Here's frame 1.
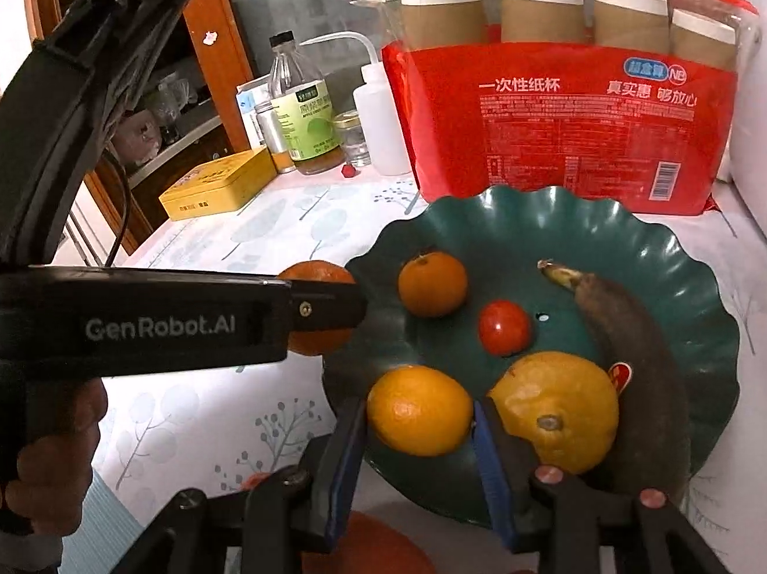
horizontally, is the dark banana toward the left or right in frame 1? Right.
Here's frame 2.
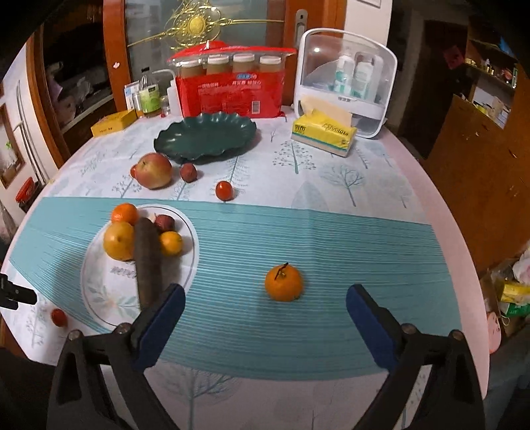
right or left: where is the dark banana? Left.
